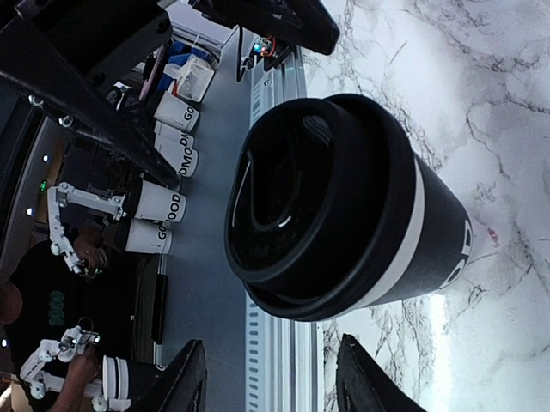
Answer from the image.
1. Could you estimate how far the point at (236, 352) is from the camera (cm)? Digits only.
32.9
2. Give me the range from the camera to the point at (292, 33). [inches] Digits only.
4.2
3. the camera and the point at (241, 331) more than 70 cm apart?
no
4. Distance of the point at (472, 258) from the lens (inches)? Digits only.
5.7
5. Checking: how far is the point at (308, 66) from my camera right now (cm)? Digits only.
34.0
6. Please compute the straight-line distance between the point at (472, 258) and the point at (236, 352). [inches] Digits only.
11.2
